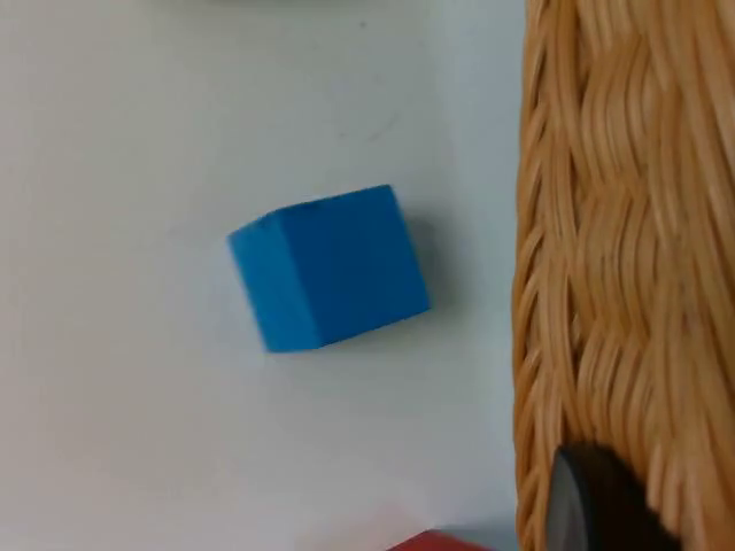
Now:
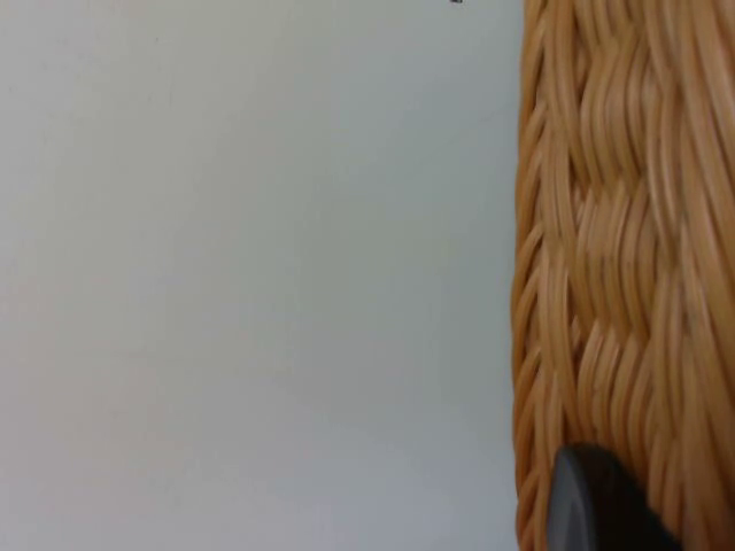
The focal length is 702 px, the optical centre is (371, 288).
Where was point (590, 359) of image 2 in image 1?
moved
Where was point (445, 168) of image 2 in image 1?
out of view
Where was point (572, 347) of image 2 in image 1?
moved
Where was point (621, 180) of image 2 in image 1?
moved
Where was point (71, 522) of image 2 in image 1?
out of view
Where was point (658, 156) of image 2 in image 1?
moved
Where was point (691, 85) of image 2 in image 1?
moved
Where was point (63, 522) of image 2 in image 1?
out of view
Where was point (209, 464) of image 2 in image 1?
out of view
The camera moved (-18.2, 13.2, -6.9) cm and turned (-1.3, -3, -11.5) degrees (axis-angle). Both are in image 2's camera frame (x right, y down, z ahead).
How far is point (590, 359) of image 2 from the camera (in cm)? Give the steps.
Match in image 1: it moved, so can't triangulate
Estimated depth ≈ 10.5 cm
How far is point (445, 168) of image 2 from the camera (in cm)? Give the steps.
Match in image 1: out of view, so can't triangulate
Estimated depth ≈ 29.8 cm
